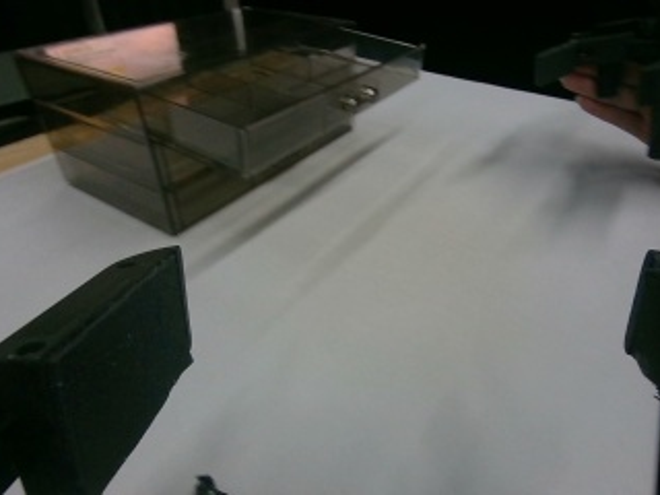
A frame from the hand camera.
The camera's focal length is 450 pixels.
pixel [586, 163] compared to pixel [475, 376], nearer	Pixel [475, 376].
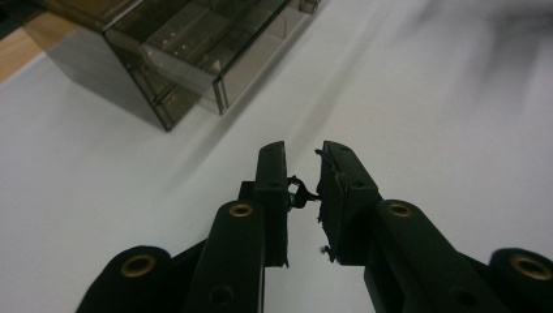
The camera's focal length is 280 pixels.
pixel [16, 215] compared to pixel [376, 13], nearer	Pixel [16, 215].
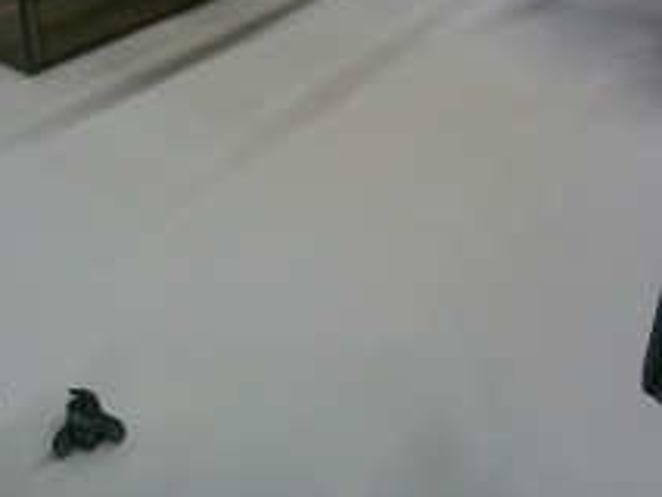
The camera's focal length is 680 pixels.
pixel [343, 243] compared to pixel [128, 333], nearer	Pixel [128, 333].
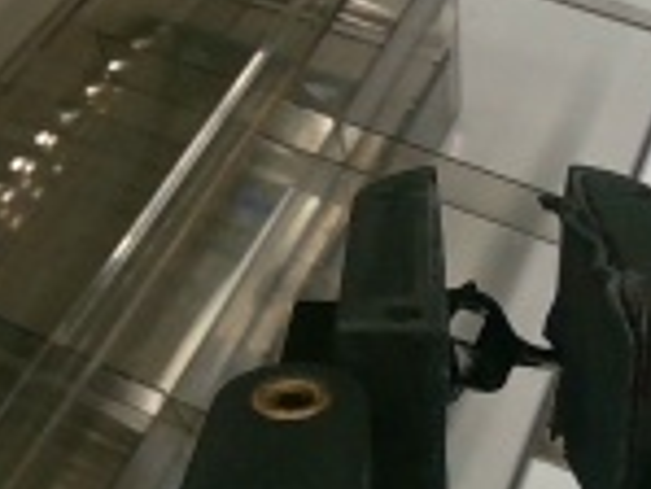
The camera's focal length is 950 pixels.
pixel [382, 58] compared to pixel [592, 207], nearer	Pixel [592, 207].
